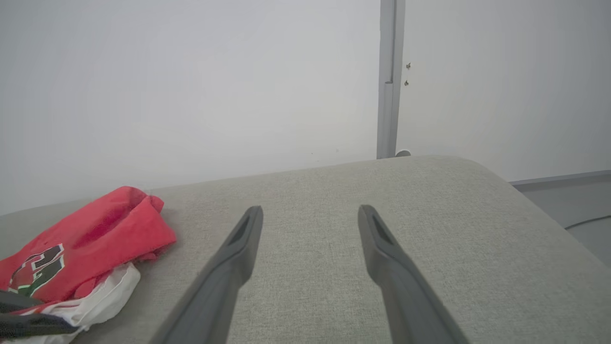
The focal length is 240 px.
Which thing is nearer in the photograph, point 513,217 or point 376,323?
point 376,323

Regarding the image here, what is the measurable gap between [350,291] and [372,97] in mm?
458

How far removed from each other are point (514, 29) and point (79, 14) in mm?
958

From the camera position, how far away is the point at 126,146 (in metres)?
0.576

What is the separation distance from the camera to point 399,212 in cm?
31.5

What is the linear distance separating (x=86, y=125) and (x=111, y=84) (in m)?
0.134

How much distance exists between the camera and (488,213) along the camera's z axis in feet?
0.986

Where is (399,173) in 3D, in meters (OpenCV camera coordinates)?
(0.163, 0.004, 0.403)

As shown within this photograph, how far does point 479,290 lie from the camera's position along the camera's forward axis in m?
0.215

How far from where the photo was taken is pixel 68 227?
28.5 cm

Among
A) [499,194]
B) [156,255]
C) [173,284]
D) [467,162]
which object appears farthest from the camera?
[467,162]

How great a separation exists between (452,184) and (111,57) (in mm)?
689

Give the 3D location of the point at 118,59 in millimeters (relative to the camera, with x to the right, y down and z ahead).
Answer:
(-387, -234, 475)

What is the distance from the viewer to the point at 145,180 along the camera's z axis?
0.628 metres

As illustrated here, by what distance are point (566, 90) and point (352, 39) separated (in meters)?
0.665

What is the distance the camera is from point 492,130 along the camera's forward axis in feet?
2.250

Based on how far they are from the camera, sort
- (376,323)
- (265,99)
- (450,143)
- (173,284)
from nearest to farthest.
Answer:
1. (376,323)
2. (173,284)
3. (265,99)
4. (450,143)

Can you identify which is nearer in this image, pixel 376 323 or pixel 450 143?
pixel 376 323

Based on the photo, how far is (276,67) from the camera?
510 millimetres

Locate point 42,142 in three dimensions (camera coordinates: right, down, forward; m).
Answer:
(-0.655, -0.073, 0.555)

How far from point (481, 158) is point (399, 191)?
56.6 centimetres

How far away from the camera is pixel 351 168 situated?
0.433 metres

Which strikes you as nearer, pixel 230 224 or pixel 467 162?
pixel 230 224
